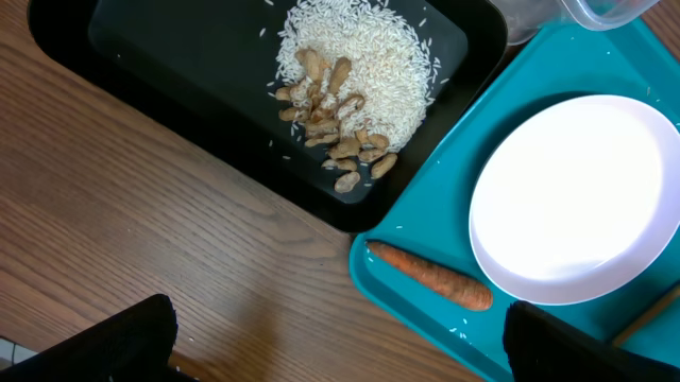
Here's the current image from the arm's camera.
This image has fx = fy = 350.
wrist-cam vertical offset from the gripper axis to the teal tray seen at [577, 62]:
Up by 1.8 inches
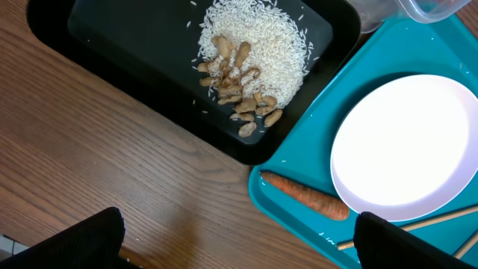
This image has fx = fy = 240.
wrist-cam vertical offset from the gripper axis to the teal tray seen at [411, 48]:
Up by 1.6 inches
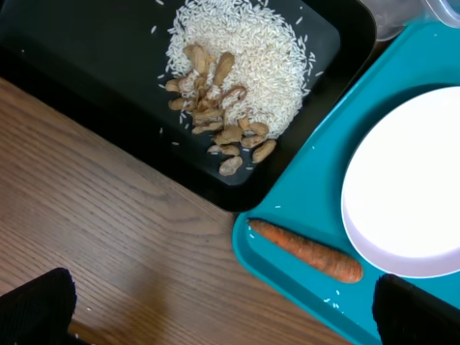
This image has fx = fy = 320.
wrist-cam vertical offset from the gripper axis to the teal tray seen at [438, 57]:
Up by 1.8 inches
